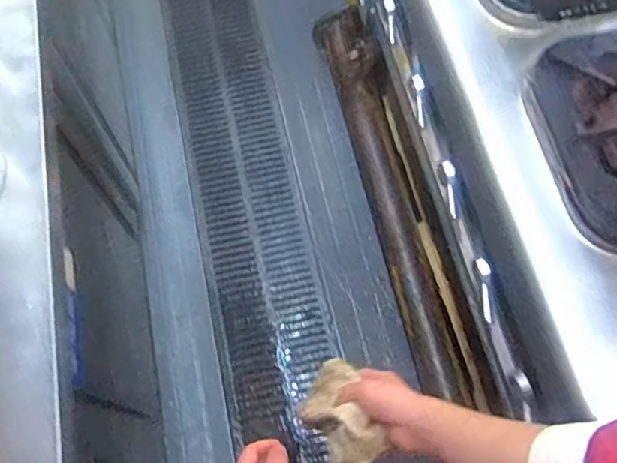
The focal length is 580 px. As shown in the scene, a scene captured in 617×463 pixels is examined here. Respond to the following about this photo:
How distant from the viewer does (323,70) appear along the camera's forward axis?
69.92 inches

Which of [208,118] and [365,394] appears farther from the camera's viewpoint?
[208,118]

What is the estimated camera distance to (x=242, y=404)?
1.466 m

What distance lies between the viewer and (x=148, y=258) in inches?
58.63

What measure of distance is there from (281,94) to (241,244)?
19.61 inches

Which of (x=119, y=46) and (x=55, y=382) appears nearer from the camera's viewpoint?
(x=55, y=382)

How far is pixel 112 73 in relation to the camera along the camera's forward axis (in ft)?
5.231

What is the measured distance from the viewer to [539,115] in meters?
0.767

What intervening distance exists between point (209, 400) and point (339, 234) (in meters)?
0.557

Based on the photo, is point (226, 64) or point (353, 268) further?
point (226, 64)

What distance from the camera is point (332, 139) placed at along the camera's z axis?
1.707m

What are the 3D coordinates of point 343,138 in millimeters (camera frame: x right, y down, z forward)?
(99, -270, 1702)

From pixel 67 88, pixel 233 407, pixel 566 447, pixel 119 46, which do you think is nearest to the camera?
pixel 566 447

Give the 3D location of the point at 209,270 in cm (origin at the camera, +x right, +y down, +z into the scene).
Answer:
(-27.0, 10.6, 155.9)

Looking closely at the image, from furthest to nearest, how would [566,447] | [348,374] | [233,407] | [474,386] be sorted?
[233,407] → [474,386] → [348,374] → [566,447]

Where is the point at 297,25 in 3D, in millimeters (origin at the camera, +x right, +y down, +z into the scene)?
(-37, -645, 1830)

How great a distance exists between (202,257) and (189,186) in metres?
0.223

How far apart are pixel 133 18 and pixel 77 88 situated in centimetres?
78.6

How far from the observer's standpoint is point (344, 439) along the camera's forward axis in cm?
64.8

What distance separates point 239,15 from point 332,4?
11.91 inches

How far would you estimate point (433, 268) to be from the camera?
137.2cm

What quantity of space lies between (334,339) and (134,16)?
3.816ft

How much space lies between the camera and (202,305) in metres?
1.521
